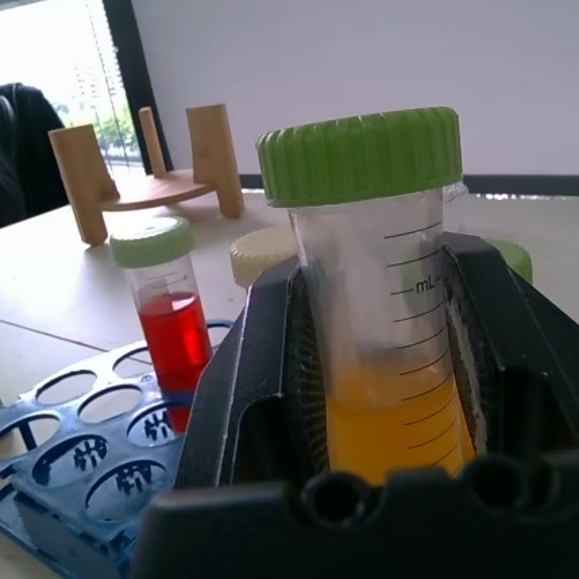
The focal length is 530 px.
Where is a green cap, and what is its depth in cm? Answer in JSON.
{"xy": [394, 153], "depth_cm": 7.9}
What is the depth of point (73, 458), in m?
0.209
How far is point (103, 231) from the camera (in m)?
0.660
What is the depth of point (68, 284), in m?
0.547
